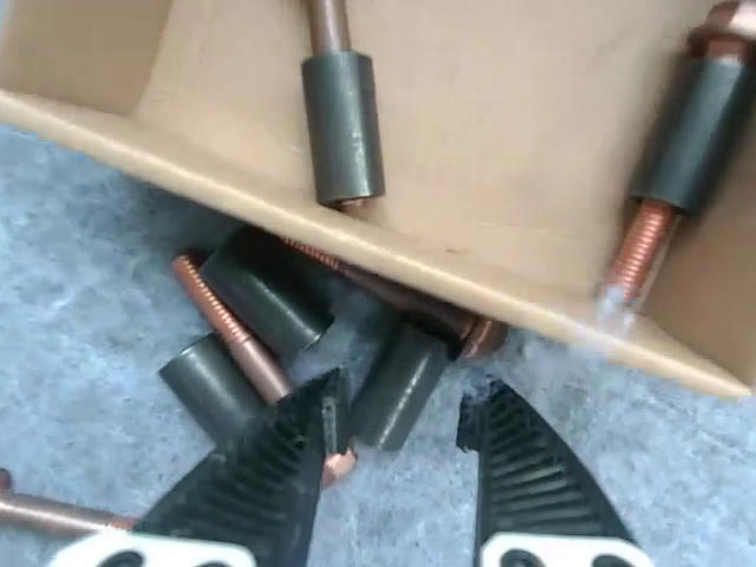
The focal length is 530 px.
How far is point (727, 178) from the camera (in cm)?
13.1
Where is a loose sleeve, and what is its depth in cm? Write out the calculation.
Position in the image: (414, 354)
Endpoints: (365, 443), (428, 334)
Apparent size = sqrt((428 - 365)**2 + (443 - 334)**2) = 126 px
Physical size ~ 3.4 cm
Distance from the camera = focal length * physical size / apparent size = 530 * 3.4 / 126 = 14.3 cm
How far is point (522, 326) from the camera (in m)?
0.10
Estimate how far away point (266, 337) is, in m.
0.14
